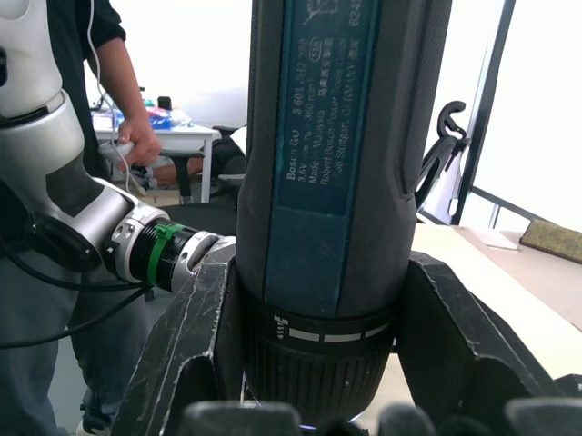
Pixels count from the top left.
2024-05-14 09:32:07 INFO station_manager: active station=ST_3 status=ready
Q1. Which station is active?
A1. ST_3

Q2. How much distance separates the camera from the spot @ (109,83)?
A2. 29.9 inches.

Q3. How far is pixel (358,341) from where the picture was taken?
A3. 2.9 inches.

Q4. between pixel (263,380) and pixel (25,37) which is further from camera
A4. Pixel (25,37).

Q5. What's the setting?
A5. It is a bright indoor workspace with tables and a robot arm.

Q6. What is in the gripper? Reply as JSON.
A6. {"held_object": "dark Bosch power tool"}

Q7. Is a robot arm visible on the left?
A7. Yes, a white one.

